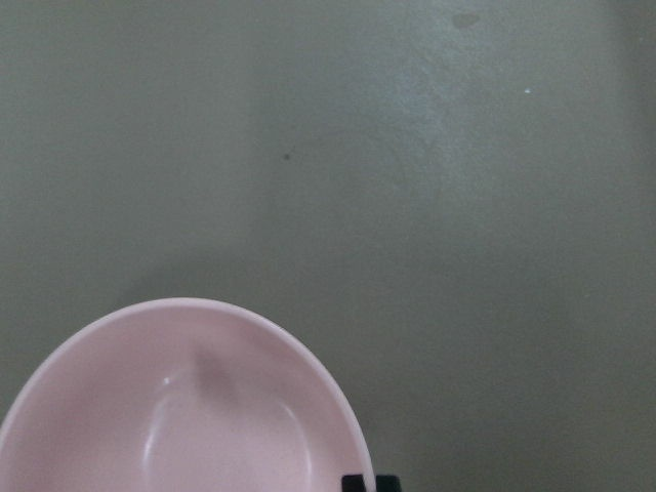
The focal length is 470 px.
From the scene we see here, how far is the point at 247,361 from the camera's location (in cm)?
20.3

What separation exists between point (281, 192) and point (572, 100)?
0.471ft

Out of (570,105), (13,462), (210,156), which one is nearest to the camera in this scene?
(13,462)

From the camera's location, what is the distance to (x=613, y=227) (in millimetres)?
205

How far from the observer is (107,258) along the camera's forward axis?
24.3cm

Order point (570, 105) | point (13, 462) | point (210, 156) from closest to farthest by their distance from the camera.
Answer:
point (13, 462) → point (570, 105) → point (210, 156)

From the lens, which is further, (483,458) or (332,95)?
(332,95)

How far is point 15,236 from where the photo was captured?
25.5cm

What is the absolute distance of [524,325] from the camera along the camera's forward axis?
0.666 ft

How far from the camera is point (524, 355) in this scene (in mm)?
200

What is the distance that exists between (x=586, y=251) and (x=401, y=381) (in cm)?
9.8

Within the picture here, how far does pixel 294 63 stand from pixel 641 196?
17.6cm

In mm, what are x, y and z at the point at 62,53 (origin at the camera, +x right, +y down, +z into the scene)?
(-156, -111, 276)

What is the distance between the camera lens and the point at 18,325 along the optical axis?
0.24m

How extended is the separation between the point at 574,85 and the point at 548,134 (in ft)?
0.09

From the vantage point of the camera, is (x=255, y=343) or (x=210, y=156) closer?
(x=255, y=343)

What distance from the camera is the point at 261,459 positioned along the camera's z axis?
20.3 cm

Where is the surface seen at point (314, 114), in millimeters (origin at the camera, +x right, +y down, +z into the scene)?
(-8, -66, 240)

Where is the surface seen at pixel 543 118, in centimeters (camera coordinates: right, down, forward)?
(10.0, -5.9, 22.0)

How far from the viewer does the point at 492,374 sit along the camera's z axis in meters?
0.20

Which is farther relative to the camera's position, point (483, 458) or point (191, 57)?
point (191, 57)

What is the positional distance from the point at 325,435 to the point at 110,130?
0.20 meters

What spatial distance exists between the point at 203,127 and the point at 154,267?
3.03 inches
